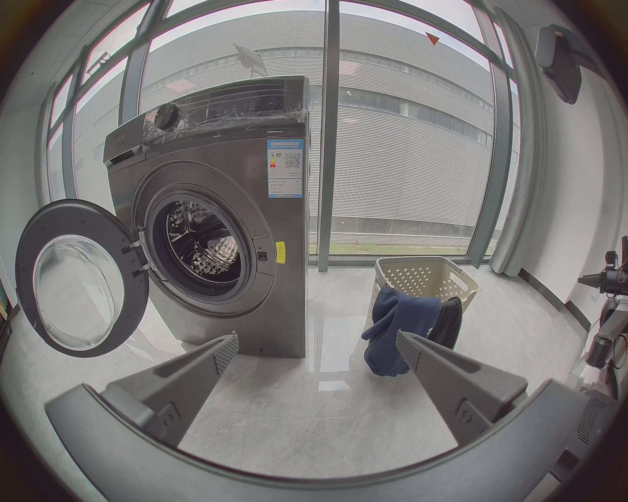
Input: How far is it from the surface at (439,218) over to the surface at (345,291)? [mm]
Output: About 1006 millimeters
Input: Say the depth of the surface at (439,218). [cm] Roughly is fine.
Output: About 119 centimeters
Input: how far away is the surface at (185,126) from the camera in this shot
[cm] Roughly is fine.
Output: About 24 centimeters
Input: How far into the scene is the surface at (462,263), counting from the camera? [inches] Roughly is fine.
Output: About 52 inches
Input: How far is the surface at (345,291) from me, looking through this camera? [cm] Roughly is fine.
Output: About 99 centimeters
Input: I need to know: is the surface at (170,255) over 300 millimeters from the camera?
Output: Yes
